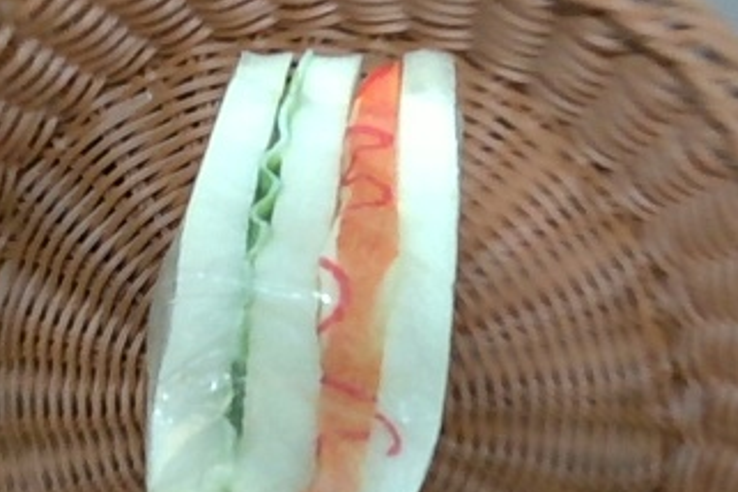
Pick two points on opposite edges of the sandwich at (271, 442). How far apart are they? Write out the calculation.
Actual span ~ 4.8 cm
Endpoints: (147, 436), (432, 451)
Span in pixels = sqrt((432 - 147)**2 + (451 - 436)**2) = 285 px
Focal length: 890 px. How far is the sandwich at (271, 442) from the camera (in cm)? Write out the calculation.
Depth = focal length * actual span / span in pixels = 890 * 4.8 / 285 = 15.0 cm
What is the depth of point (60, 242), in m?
0.274
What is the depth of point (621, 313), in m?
0.265
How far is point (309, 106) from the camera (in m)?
0.180
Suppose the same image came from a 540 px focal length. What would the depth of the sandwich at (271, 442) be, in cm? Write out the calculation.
Depth = focal length * actual span / span in pixels = 540 * 4.8 / 285 = 9.1 cm
